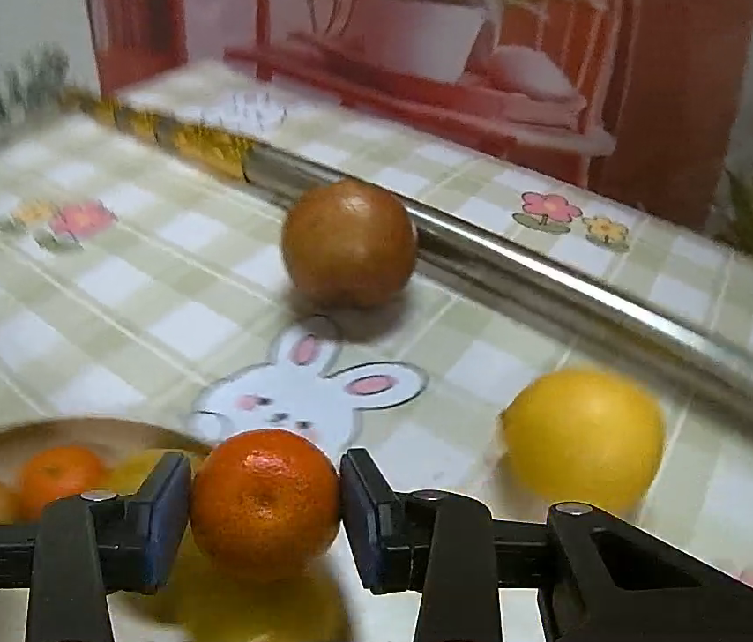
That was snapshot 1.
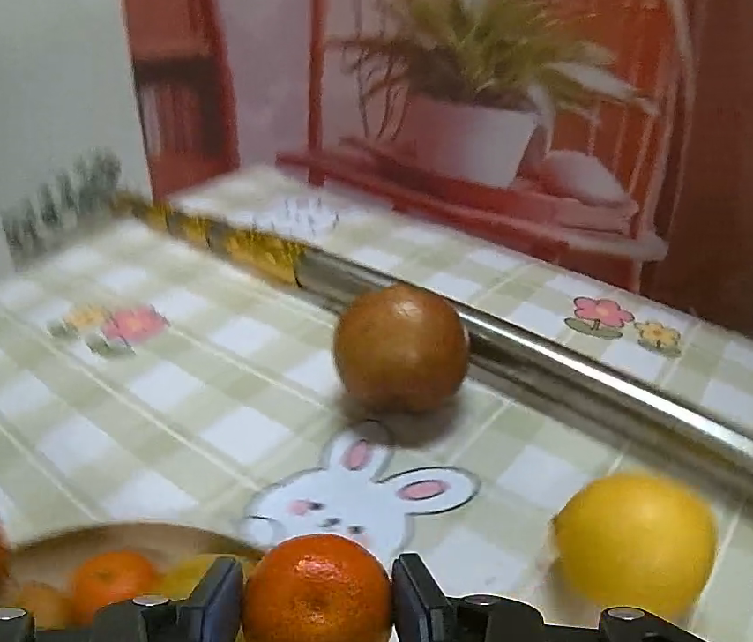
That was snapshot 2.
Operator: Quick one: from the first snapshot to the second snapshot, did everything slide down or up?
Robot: Down.
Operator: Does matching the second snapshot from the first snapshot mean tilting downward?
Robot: No.
